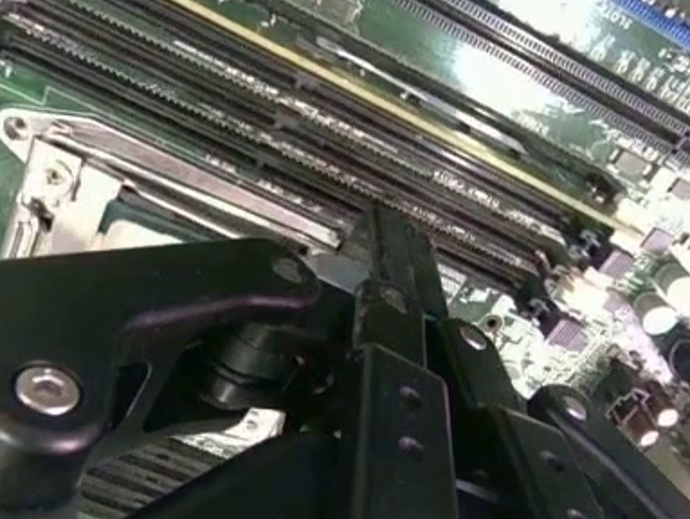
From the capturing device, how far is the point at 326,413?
0.097m

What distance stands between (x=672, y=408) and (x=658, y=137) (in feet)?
0.252

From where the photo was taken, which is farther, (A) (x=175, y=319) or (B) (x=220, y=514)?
(A) (x=175, y=319)

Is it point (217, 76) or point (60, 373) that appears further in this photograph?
point (217, 76)

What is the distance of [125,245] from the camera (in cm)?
17.1

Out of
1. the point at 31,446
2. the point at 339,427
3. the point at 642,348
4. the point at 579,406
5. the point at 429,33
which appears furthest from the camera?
the point at 642,348

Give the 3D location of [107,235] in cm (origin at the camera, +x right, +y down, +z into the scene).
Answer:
(-5.7, -0.6, 17.1)

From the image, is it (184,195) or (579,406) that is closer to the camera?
(579,406)

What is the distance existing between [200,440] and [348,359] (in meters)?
0.121

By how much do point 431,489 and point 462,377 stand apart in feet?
0.122

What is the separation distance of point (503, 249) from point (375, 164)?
1.52 inches

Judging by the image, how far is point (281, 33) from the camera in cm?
15.5

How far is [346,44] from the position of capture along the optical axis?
0.515ft

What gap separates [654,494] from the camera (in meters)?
0.102

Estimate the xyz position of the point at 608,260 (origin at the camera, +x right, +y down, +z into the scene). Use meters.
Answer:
(0.059, 0.000, 0.160)

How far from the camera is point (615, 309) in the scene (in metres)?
0.189

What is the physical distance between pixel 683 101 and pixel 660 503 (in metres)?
0.100

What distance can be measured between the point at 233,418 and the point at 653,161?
0.391 ft

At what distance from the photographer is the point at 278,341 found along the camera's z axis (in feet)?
0.348

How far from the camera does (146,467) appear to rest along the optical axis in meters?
0.206

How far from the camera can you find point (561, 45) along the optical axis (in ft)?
0.498

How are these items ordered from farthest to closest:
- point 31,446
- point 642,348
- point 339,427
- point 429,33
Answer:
point 642,348
point 429,33
point 339,427
point 31,446

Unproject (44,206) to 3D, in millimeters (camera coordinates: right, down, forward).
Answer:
(-73, -13, 173)
